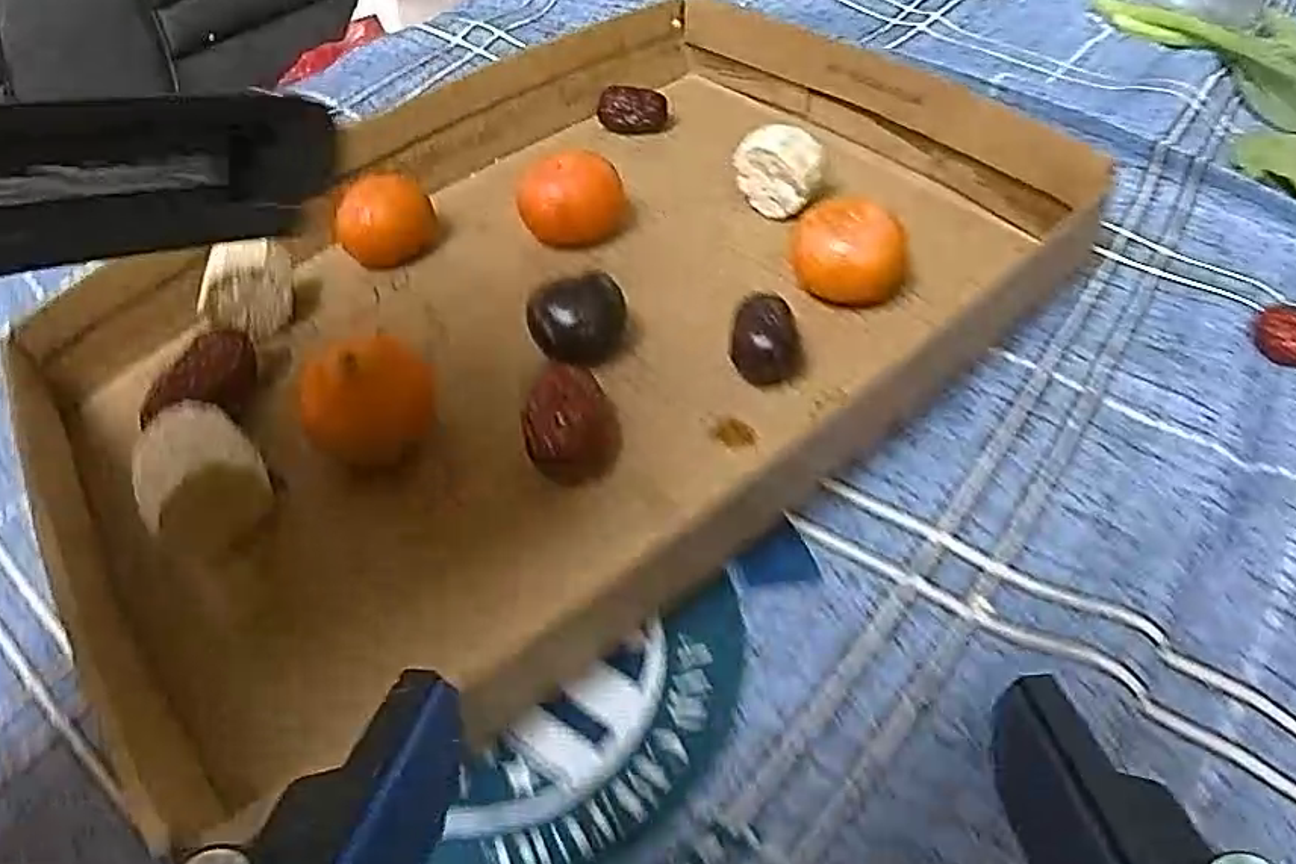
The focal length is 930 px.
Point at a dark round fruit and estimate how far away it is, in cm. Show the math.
Position in the image: (582, 313)
Endpoints: (530, 332), (626, 310)
Size in pixels = √((626 − 530)² + (332 − 310)²) = 98 px
Real size ≈ 2.6 cm
Distance = focal length × real size ÷ size in pixels = 930 × 2.6 ÷ 98 = 24.7 cm
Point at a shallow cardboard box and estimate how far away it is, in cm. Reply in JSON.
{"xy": [227, 681], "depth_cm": 18.9}
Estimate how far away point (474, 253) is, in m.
0.29
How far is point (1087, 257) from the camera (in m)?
0.28
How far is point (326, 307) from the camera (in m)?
0.28
